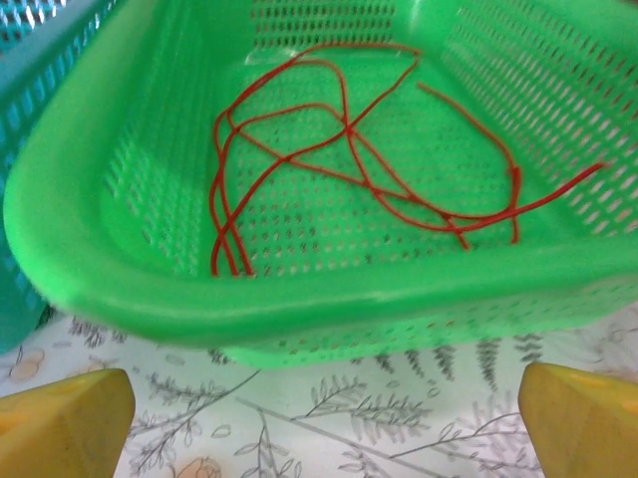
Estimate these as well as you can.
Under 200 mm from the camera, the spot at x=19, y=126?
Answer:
Yes
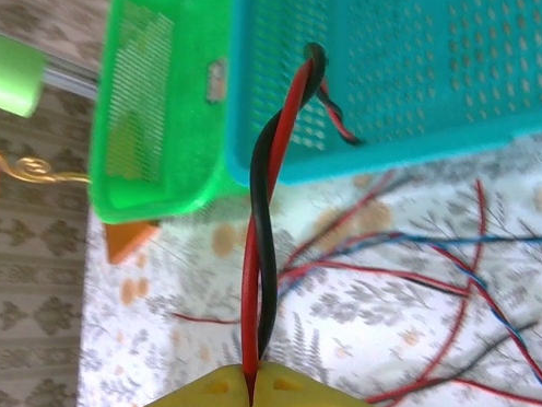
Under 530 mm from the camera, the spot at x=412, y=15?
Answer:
Yes
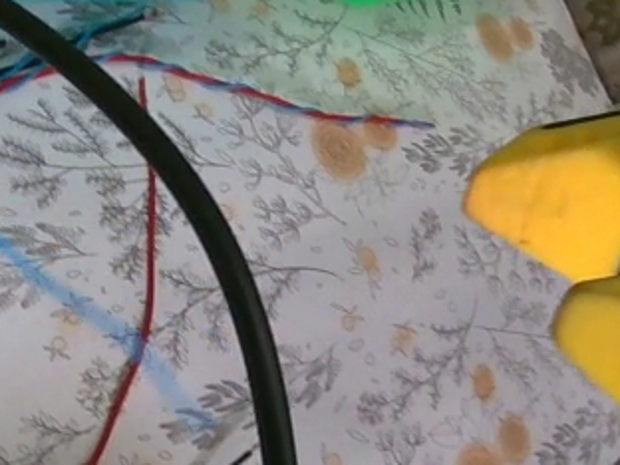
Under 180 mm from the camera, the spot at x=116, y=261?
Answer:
No
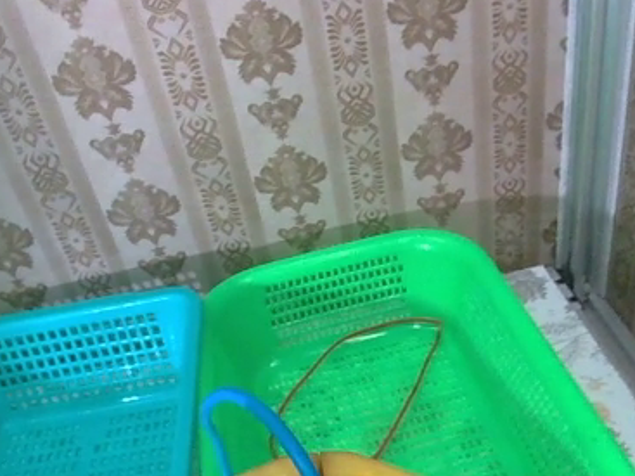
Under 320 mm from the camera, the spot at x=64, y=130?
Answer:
No
